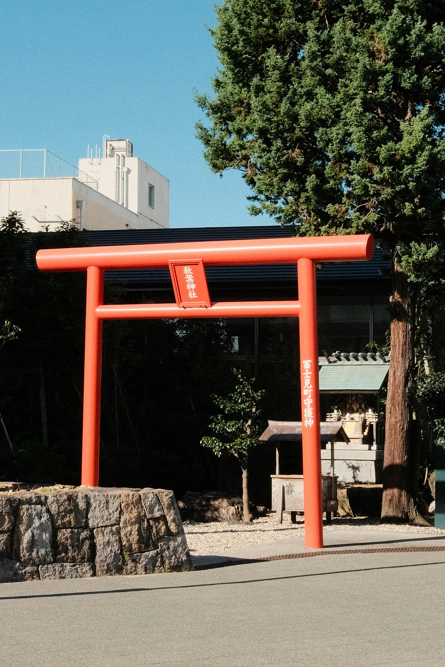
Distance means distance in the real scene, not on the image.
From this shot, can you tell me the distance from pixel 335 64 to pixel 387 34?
3.71 feet

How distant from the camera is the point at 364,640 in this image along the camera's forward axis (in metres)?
8.95

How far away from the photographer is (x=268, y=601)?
1088 cm

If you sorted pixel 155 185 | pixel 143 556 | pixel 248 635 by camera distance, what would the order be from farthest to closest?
pixel 155 185, pixel 143 556, pixel 248 635

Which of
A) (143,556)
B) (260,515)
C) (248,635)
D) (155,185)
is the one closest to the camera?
(248,635)

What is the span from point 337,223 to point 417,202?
146cm

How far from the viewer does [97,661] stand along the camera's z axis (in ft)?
26.1

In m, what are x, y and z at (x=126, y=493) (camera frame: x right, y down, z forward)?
(-1.00, 1.68, 12.64)

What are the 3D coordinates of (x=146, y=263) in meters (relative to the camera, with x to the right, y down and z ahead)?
(-1.01, -0.93, 16.17)

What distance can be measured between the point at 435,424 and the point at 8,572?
9.82 metres

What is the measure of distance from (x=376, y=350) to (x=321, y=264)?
2.02 metres

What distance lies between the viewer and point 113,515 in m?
12.4

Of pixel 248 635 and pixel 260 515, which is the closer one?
pixel 248 635

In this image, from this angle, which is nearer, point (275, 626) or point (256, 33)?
point (275, 626)

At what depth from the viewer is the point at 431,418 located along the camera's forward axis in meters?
20.0

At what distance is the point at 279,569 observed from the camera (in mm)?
13225

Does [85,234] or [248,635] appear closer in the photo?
[248,635]

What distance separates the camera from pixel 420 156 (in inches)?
674

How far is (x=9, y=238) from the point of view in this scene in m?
21.5

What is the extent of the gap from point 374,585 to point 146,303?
33.7ft

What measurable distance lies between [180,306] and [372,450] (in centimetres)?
738

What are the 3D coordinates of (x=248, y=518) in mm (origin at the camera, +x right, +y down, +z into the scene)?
(436, 3088, 20127)

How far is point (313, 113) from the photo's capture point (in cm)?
1782
